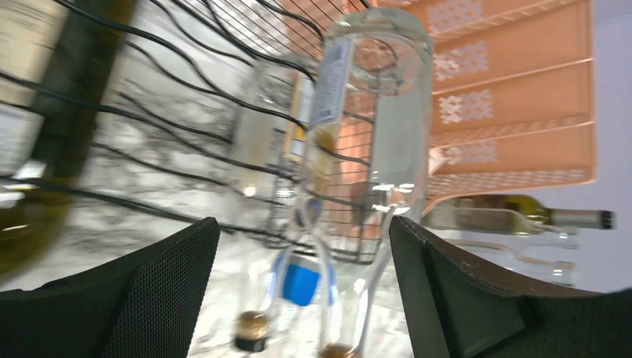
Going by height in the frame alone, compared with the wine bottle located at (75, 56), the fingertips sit lower.
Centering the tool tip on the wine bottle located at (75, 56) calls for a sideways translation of 16.7 cm left.
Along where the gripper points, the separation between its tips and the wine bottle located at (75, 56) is 13.7 cm.
